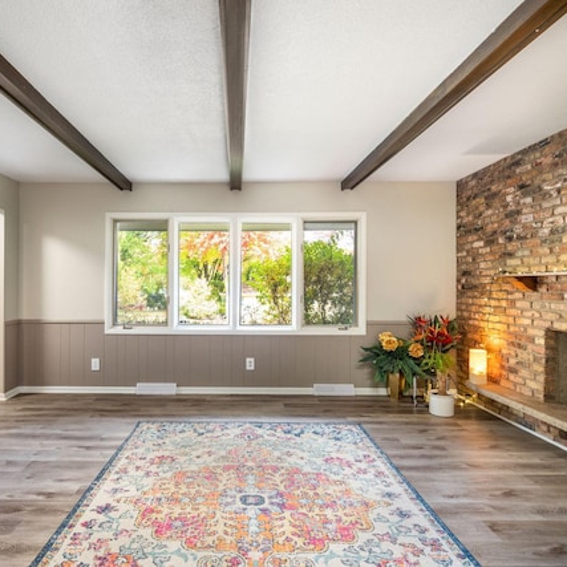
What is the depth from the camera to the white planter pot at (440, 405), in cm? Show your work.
Edges: (436, 391), (436, 416)
Real span across the line of sight ≈ 25.0 cm
Span in pixels = 416 - 391 = 25 px
Focal length ≈ 390 px
Distance from the camera = focal length * real span / span in pixels = 390 * 25.0 / 25 = 390.0 cm
